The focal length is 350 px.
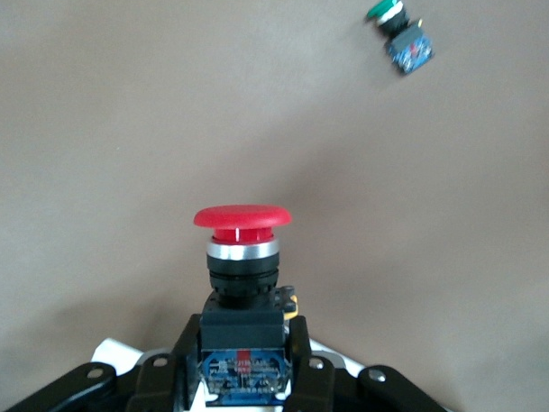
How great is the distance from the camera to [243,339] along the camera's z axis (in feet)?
0.437

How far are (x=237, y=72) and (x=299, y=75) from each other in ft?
0.238

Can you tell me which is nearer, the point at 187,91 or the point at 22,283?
the point at 187,91

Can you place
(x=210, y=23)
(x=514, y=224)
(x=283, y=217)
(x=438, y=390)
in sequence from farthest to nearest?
(x=438, y=390) > (x=514, y=224) > (x=210, y=23) > (x=283, y=217)

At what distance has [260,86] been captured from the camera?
41.0cm

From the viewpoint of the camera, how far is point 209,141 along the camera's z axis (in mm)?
433

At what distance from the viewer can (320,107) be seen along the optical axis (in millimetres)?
415

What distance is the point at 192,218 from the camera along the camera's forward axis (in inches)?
18.31

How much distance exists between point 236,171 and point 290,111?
10.0 centimetres

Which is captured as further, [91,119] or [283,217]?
[91,119]

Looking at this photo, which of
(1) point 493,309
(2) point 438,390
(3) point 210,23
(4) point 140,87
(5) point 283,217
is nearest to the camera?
(5) point 283,217

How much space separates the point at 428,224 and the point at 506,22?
0.239 meters

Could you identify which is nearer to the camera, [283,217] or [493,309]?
[283,217]

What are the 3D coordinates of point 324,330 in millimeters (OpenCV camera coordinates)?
(72, 182, 508)

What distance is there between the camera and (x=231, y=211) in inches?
5.64

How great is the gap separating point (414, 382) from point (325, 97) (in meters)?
0.443

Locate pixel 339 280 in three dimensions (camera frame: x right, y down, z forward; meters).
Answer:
(0.090, 0.104, 0.483)

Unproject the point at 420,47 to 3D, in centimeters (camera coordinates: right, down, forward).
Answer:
(15.3, -16.6, 36.5)

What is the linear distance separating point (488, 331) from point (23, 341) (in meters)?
0.706

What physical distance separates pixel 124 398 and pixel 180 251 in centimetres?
38.3

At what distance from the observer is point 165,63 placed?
16.05 inches

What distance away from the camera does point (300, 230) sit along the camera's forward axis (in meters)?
0.463

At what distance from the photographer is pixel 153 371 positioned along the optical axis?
11.1 centimetres
